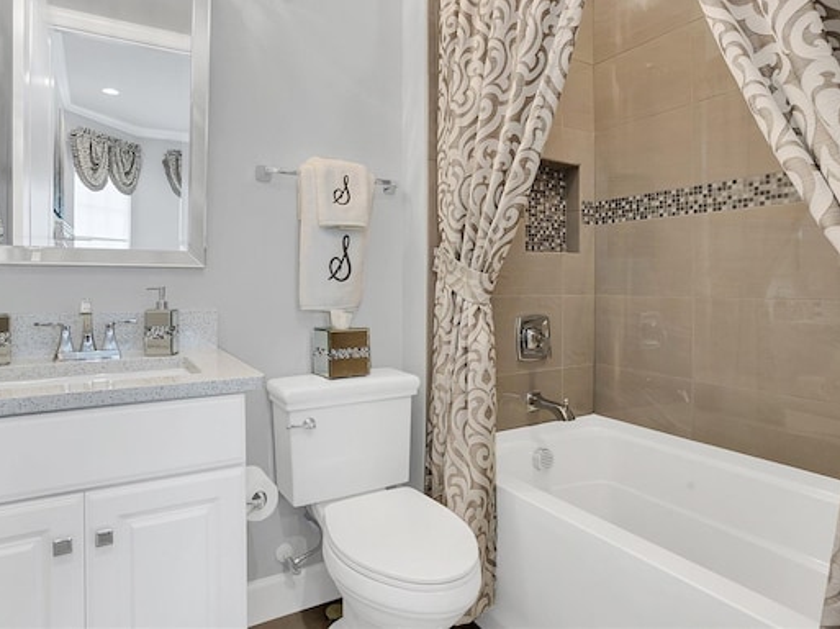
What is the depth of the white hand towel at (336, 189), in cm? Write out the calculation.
Opposite edges: (299, 191), (372, 191)
Real size ≈ 25.8 cm
Size in pixels = 372 - 299 = 73 px
Focal length ≈ 540 px
Distance = focal length * real size / size in pixels = 540 * 25.8 / 73 = 190.8 cm
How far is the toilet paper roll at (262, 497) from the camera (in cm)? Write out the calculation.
Opposite edges: (257, 465), (257, 522)
Real size ≈ 17.9 cm
Size in pixels = 522 - 465 = 57 px
Distance = focal length * real size / size in pixels = 540 * 17.9 / 57 = 169.6 cm
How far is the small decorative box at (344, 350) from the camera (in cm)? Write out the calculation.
Opposite edges: (311, 353), (370, 353)
Real size ≈ 20.7 cm
Size in pixels = 370 - 311 = 59 px
Distance = focal length * real size / size in pixels = 540 * 20.7 / 59 = 189.5 cm
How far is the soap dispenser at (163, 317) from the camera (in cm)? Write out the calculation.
Opposite edges: (161, 286), (160, 356)
Real size ≈ 21.5 cm
Size in pixels = sqrt((161 - 160)^2 + (356 - 286)^2) = 70 px
Distance = focal length * real size / size in pixels = 540 * 21.5 / 70 = 165.9 cm
